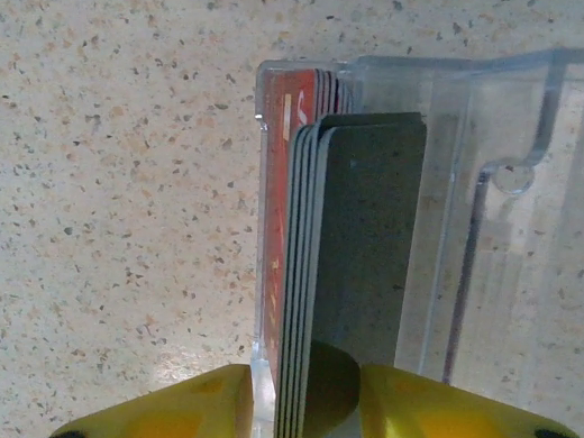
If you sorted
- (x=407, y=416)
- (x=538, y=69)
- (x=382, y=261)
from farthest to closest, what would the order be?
(x=538, y=69)
(x=382, y=261)
(x=407, y=416)

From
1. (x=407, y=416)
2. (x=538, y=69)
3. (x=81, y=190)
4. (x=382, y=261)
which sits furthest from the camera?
(x=81, y=190)

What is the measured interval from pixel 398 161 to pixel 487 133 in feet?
0.167

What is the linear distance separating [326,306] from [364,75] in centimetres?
7.4

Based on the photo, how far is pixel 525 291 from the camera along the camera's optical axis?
0.432 ft

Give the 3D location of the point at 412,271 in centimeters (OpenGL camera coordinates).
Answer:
(3.8, -1.6, -13.8)

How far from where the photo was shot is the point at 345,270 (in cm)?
8.2

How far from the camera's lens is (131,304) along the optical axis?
16.5 centimetres

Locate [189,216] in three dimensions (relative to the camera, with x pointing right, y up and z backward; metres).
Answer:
(-0.035, 0.001, -0.150)

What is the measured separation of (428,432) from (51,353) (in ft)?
0.543

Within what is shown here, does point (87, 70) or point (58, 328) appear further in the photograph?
point (58, 328)

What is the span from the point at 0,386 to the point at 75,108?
132 mm

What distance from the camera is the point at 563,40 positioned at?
0.370ft

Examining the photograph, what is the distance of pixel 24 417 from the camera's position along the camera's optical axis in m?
0.194

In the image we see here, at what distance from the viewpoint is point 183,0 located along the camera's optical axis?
132 millimetres

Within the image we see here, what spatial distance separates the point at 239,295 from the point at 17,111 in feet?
0.332

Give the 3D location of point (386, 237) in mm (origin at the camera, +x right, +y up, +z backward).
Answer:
(20, -4, -91)

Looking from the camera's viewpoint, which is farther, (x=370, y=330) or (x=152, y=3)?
(x=152, y=3)

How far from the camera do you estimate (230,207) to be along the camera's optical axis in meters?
0.146

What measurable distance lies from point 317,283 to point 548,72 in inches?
3.55

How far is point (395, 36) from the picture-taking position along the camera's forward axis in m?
0.121

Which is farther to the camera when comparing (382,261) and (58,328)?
(58,328)

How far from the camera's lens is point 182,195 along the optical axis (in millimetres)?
149
